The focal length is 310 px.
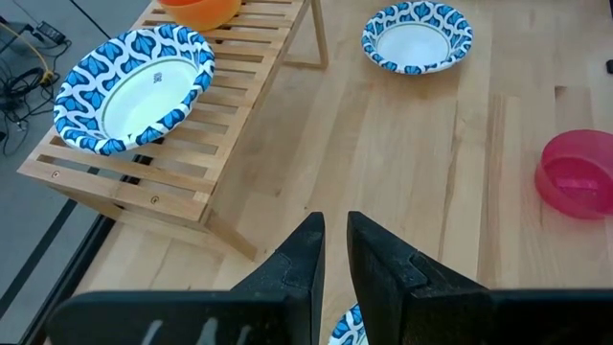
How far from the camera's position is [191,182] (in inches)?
12.36

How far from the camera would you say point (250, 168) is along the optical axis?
20.09 inches

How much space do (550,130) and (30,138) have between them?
247.2 cm

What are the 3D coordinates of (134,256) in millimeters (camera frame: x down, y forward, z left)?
(123, 470, 266)

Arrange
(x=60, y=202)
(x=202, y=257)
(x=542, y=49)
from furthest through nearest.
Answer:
(x=60, y=202) > (x=542, y=49) > (x=202, y=257)

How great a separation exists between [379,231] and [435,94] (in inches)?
19.30

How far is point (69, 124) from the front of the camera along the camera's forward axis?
332 millimetres

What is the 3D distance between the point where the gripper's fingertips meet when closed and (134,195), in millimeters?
282

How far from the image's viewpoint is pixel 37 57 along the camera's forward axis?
218.0 cm

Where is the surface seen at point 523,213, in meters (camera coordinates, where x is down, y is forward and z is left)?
(0.049, 0.404, -0.282)

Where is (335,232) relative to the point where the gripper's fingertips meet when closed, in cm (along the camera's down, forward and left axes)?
(6.1, 32.8, -2.7)

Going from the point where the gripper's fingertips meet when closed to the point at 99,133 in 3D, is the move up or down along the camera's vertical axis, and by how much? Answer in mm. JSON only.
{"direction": "up", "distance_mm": 67}

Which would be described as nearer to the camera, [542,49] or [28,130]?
[542,49]

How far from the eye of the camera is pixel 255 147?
52.8 cm

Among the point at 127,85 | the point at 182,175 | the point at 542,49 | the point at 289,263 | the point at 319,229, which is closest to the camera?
the point at 289,263

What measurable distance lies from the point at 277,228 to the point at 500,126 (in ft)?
1.212

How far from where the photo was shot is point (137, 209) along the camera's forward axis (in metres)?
0.325

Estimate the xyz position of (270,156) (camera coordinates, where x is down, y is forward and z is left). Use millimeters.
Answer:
(-31, 514, 64)

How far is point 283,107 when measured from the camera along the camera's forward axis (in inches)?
21.91

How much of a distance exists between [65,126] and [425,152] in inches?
18.07

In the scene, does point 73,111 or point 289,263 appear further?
point 73,111

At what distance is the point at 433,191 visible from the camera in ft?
1.441

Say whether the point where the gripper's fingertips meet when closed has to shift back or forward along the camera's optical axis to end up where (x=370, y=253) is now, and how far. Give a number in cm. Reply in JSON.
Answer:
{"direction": "back", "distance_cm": 3.1}

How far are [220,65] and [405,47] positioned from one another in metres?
0.345

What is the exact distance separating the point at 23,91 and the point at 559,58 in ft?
9.154

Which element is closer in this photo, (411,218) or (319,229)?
(319,229)

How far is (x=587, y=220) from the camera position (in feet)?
1.267
